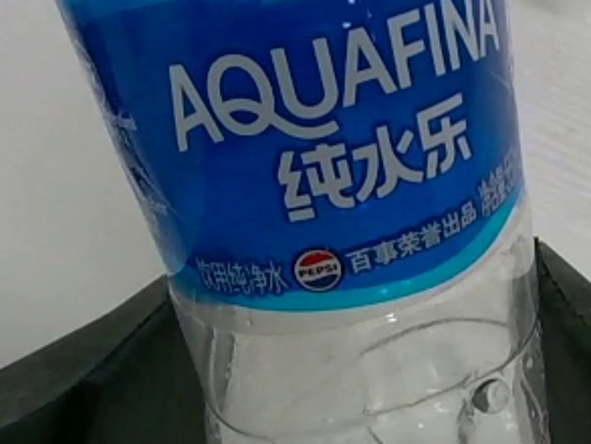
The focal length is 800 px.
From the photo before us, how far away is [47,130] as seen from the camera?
13.02 inches

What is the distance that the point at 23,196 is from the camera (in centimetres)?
34.0

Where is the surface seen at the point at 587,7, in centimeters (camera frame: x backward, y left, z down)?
(-26.9, -10.4, -7.7)

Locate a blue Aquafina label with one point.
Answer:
(331, 114)

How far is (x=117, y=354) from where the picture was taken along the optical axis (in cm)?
10.0

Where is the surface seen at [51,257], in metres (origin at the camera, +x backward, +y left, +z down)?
(-0.344, 0.098, 0.014)

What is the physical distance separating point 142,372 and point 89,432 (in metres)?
0.015

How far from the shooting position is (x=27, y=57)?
32.5cm

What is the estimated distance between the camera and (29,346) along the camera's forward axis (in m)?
0.357

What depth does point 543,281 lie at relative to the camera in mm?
124

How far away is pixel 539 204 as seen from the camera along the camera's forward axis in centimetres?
29.1

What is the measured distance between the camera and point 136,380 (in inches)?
4.04
